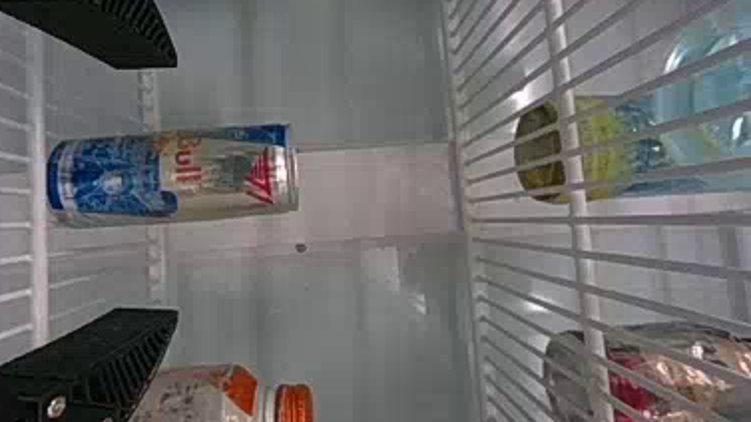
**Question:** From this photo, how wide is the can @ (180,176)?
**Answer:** about 5.0 centimeters

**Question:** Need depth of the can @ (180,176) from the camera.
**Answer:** about 22.9 centimeters

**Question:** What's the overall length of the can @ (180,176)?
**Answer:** about 13.3 centimeters

